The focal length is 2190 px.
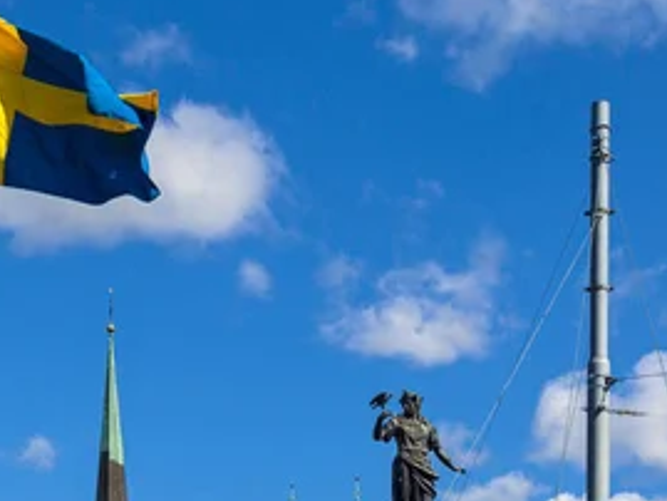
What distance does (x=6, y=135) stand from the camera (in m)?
21.4

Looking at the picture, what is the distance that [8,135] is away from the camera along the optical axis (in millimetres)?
21433

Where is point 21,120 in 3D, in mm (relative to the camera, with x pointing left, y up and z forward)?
(3064, 1276, 21485)

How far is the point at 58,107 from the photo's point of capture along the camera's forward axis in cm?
2152

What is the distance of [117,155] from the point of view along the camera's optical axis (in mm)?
21616

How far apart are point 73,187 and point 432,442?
8282 millimetres

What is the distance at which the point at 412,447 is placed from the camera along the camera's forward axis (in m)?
28.2

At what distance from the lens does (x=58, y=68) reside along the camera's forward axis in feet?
70.6

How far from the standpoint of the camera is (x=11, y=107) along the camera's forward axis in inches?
846

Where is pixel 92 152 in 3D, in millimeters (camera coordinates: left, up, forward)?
(2369, 964, 21570)

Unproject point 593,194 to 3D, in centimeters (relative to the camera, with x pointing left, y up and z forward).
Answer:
(-238, 51, 2004)

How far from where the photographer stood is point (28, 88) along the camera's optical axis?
846 inches

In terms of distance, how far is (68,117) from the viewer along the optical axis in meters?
21.5
